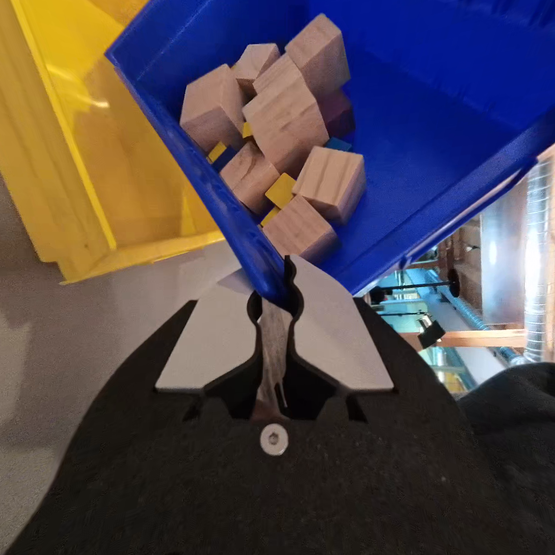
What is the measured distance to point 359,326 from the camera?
3.22 inches

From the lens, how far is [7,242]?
0.165m

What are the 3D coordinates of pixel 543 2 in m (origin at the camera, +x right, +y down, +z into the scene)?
(0.142, -0.147, 0.124)

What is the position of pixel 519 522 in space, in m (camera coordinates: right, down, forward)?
(0.189, 0.191, 0.182)

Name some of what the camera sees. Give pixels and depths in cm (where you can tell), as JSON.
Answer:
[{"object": "tilted blue box", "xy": [420, 105], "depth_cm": 18.8}, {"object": "cubes", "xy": [279, 129], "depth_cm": 17.5}, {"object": "yellow box", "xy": [90, 168]}]

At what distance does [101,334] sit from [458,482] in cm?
25.9

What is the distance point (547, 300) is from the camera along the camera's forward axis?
2670mm

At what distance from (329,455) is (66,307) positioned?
235mm

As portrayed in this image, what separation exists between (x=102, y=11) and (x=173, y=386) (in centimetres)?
40.1

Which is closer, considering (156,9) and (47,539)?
(47,539)

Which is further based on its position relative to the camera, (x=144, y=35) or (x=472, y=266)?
(x=472, y=266)

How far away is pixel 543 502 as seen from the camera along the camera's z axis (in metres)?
0.184

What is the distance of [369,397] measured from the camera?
6.1cm

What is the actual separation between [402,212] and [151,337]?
176 millimetres

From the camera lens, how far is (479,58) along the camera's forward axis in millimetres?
158

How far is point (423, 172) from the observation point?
6.84 inches

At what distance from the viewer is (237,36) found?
23.1 cm

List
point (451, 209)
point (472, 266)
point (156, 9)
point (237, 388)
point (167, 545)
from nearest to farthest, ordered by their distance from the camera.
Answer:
point (167, 545)
point (237, 388)
point (451, 209)
point (156, 9)
point (472, 266)
